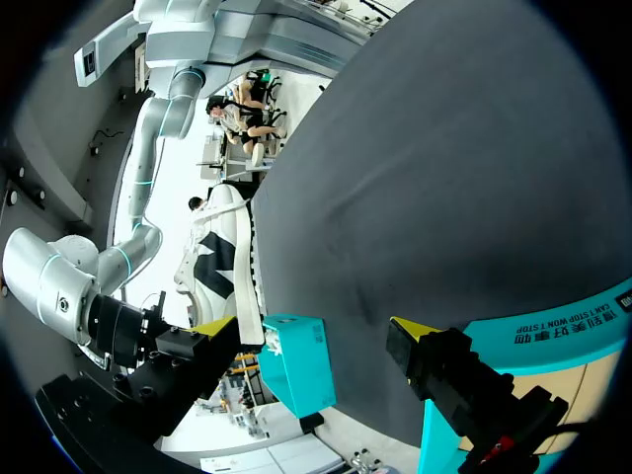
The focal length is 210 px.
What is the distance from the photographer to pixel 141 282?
2347 millimetres

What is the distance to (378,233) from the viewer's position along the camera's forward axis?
39.2cm

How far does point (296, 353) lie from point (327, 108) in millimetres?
693

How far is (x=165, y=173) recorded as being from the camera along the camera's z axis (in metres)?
2.871

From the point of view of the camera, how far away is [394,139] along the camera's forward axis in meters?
0.337

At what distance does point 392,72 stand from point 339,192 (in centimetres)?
31.7

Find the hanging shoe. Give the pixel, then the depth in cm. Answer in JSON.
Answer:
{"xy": [223, 261], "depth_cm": 26.3}

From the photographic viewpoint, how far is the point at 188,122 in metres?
0.457

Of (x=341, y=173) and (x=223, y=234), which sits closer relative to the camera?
(x=223, y=234)

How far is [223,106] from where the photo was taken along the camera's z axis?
245.1 centimetres

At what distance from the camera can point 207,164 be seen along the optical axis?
3.070 metres

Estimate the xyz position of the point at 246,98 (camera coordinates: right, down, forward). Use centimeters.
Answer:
(-113.3, -241.1, 275.7)

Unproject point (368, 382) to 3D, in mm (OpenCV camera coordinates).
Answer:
(131, 336, 404)

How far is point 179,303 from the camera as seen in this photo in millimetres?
2572

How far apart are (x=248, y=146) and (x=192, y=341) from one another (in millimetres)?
3128

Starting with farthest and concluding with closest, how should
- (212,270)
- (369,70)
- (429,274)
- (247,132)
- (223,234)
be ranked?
(247,132), (369,70), (429,274), (223,234), (212,270)

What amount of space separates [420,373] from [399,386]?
37.8 centimetres

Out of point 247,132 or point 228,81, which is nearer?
point 228,81
